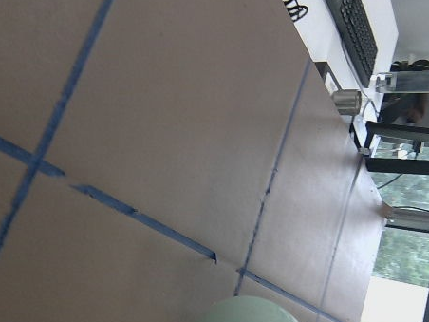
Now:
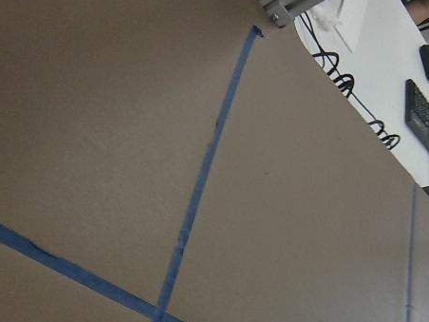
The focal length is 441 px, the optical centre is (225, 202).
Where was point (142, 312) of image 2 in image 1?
[19, 158]
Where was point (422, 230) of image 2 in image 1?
[303, 104]
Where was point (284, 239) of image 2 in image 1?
[168, 102]
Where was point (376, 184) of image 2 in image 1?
[270, 56]
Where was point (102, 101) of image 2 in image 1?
out of view
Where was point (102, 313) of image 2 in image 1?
out of view
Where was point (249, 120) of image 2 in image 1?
out of view
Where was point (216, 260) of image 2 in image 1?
[98, 116]
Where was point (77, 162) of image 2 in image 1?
out of view
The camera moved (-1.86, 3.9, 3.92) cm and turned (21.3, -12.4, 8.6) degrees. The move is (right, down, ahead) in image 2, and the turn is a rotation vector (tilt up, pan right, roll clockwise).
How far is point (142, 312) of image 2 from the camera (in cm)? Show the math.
Same point in image 1: (19, 158)
Lens distortion: small
Without the rotation = (19, 158) rotated by (-21.3, 12.4, -8.6) degrees = (129, 346)
Parallax in y = 346 − 312 = 34 px
Pixels from centre = 346 − 202 = 144 px
Depth = (focal length × move down − pixels from centre × move ahead) / parallax = (441 × 3.9 − 144 × 3.92) / 34 = (1719.9 − 564.48) / 34 = 1155.42 / 34 = 34.0 cm
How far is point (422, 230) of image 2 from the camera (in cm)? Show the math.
Same point in image 1: (303, 104)
Lens distortion: small
Without the rotation = (303, 104) rotated by (-21.3, 12.4, -8.6) degrees = (401, 251)
Parallax in x = 401 − 422 = -21 px
Pixels from centre = 401 − 225 = 176 px
Depth = (focal length × move right − pixels from centre × move ahead) / parallax = (441 × (-1.86) − 176 × 3.92) / (-21) = (-820.26 − 689.92) / (-21) = -1510.18 / (-21) = 71.9 cm
